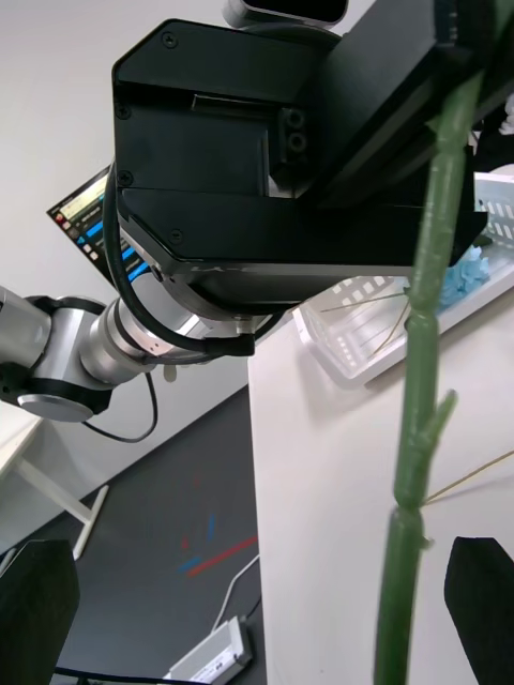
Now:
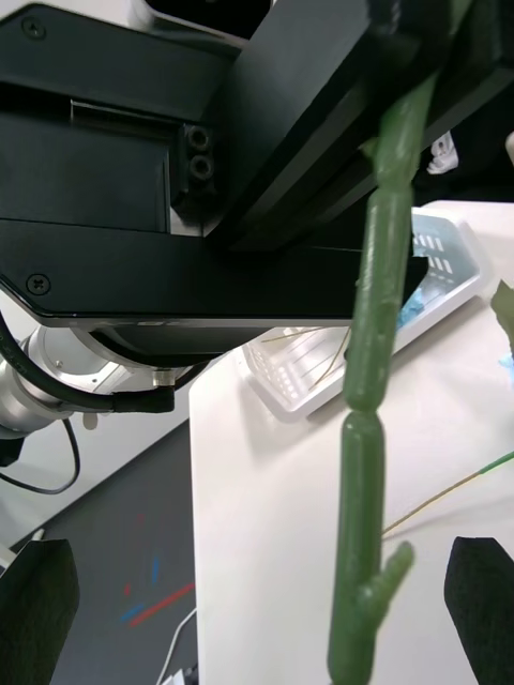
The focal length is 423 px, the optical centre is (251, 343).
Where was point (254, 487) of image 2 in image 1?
[312, 448]
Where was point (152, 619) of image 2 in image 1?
[209, 570]
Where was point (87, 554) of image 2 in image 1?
[149, 509]
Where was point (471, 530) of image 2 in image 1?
out of view
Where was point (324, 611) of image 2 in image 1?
[380, 559]
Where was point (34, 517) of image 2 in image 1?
[100, 474]
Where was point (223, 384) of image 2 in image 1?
[281, 353]
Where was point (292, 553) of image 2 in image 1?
[350, 508]
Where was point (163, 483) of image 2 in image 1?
[219, 447]
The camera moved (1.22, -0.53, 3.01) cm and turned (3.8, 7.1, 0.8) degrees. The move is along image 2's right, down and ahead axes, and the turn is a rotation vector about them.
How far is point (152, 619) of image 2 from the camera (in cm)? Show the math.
Same point in image 1: (209, 570)
Lens distortion: small
Corrected for the turn = (209, 570) rotated by (-3.8, -7.1, -0.8) degrees = (156, 614)
Disparity in y = 614 - 619 = -5 px, too small to triangulate
Depth ≈ 158.5 cm
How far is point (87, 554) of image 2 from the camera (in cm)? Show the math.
Same point in image 1: (149, 509)
Lens distortion: small
Corrected for the turn = (149, 509) rotated by (-3.8, -7.1, -0.8) degrees = (90, 552)
Disparity in x = 90 - 87 = 3 px, too small to triangulate
Depth ≈ 222.6 cm
